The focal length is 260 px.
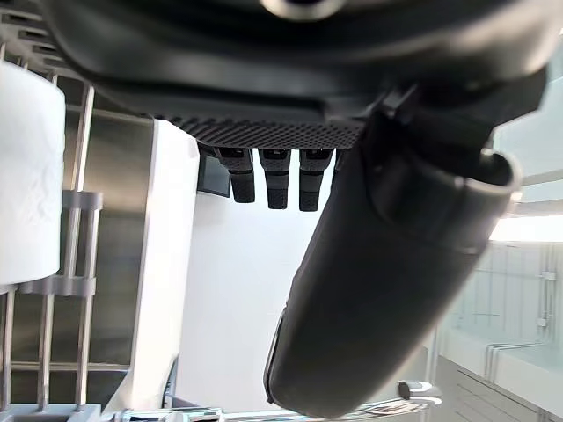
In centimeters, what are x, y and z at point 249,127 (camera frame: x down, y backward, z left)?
(-2.8, -7.5, 1.3)

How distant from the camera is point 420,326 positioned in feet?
0.210

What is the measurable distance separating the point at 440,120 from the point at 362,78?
0.052 feet

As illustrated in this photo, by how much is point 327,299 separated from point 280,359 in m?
0.033

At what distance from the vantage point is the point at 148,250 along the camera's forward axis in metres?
0.383

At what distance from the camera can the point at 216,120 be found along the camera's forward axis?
0.224ft

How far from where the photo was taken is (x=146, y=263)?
38.4 cm

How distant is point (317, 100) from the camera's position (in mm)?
49

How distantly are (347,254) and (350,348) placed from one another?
0.030m

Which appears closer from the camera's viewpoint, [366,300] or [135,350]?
[366,300]

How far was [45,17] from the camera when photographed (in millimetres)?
39

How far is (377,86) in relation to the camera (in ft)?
0.150

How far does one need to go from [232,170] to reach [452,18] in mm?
110

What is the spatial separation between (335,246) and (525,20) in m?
0.048

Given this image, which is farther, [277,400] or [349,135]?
[277,400]

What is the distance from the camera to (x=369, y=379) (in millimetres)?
77

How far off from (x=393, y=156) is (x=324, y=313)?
1.66 inches

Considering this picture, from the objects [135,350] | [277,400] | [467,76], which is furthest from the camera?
[135,350]

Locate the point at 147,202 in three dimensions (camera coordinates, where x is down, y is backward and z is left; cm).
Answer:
(-3.1, -38.1, 21.3)

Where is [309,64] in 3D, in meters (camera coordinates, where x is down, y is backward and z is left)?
(-0.025, -0.042, -0.002)

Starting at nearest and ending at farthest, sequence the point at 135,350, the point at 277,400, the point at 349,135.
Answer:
the point at 349,135 → the point at 277,400 → the point at 135,350

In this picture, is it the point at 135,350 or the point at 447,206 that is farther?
the point at 135,350

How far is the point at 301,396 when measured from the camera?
8.8 centimetres
